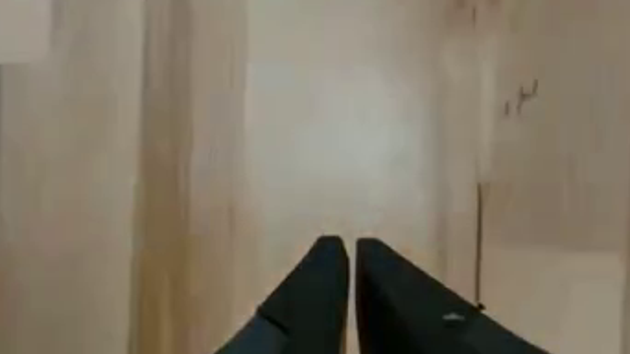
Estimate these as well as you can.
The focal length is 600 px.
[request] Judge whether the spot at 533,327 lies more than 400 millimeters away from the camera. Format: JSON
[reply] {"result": false}
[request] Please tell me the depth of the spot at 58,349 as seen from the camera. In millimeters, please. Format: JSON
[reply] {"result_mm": 247}
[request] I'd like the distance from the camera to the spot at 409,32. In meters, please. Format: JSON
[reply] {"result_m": 0.211}
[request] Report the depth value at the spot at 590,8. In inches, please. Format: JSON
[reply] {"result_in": 7.7}
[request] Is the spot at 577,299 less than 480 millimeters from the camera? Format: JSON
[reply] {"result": true}
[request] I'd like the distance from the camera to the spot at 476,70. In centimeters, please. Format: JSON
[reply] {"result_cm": 20.6}
